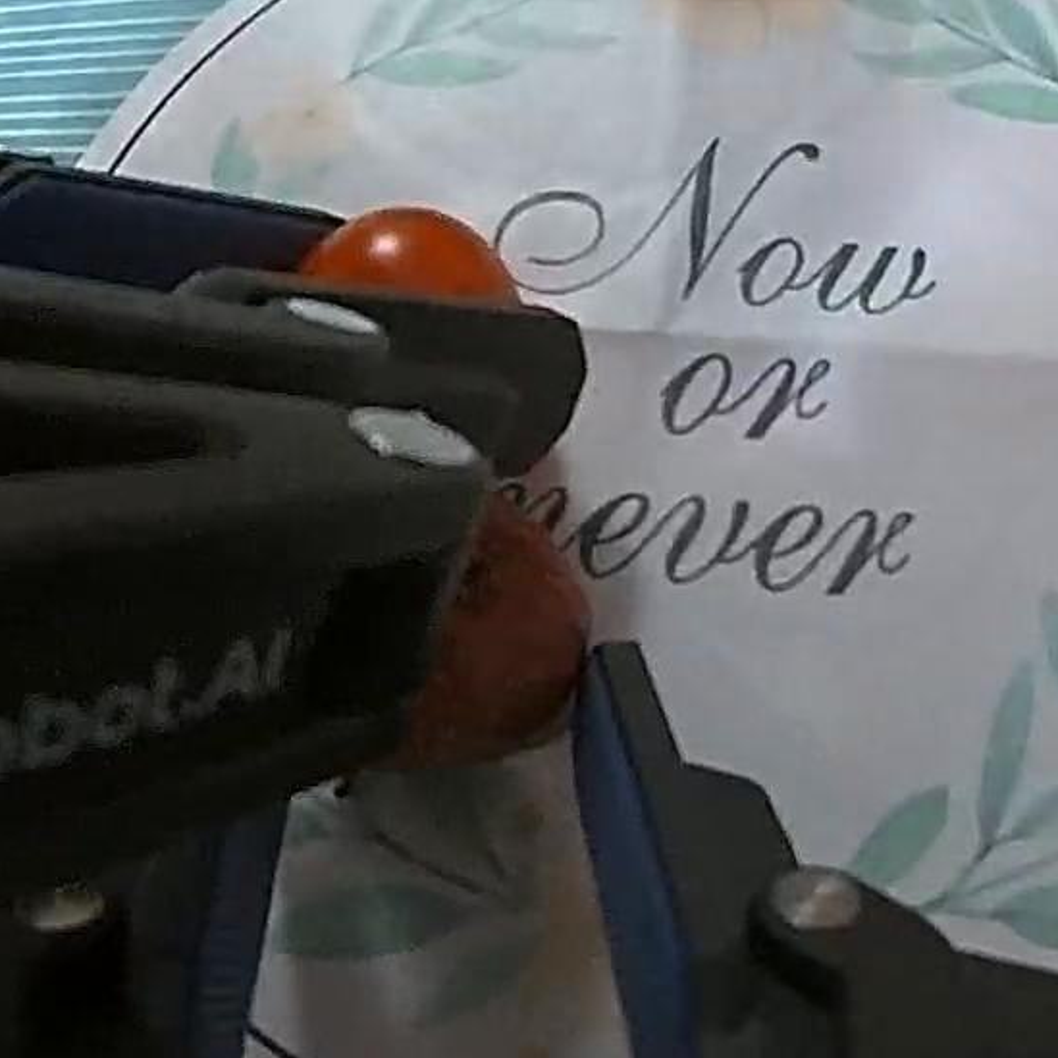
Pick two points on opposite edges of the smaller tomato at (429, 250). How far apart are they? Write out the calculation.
Real span ≈ 2.1 cm
Edges: (324, 238), (502, 260)
Span in the image = √((502 − 324)² + (260 − 238)²) = 179 px
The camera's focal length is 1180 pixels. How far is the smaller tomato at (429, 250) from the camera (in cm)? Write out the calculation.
Depth = focal length × real span ÷ span in the image = 1180 × 2.1 ÷ 179 = 13.8 cm
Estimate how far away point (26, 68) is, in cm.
19.6
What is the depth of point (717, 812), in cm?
9.1
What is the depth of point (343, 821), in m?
0.13
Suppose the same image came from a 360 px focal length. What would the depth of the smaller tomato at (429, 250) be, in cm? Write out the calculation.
Depth = focal length × real span ÷ span in the image = 360 × 2.1 ÷ 179 = 4.2 cm
